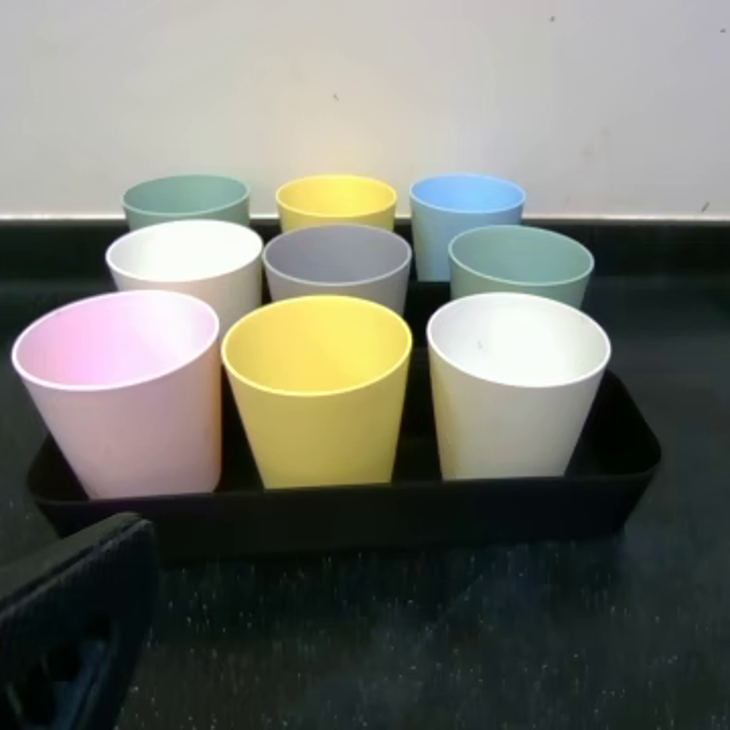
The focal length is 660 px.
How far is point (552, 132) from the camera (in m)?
0.474
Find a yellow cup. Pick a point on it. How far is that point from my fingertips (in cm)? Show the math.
Where the fingertips would meet: pixel (437, 610), depth ≈ 9.6 cm
Yellow cup: pixel (317, 347), depth ≈ 29.7 cm
Ahead = object depth − fingertip depth = 29.7 − 9.6 = 20.1 cm
Right of the fingertips ≈ -5.4 cm
Down from the fingertips ≈ -4.4 cm
Straight-line distance = √(ahead² + right² + down²) = √(20.1² + (-5.4)² + (-4.4)²) = 21.3 cm
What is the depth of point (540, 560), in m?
0.284
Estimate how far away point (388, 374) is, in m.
0.244
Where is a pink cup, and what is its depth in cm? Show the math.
Location: (114, 357)
Edge pixels: (112, 294), (125, 494)
Size in the image = √((125 − 112)² + (494 − 294)²) = 200 px
Real size ≈ 8.6 cm
Distance = focal length × real size ÷ size in the image = 660 × 8.6 ÷ 200 = 28.4 cm
